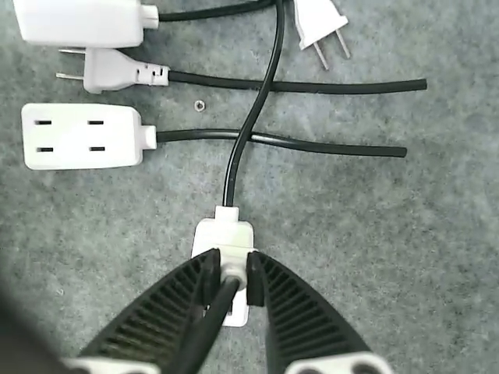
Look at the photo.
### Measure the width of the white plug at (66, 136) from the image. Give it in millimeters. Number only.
29

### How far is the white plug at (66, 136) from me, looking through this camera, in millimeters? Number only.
163

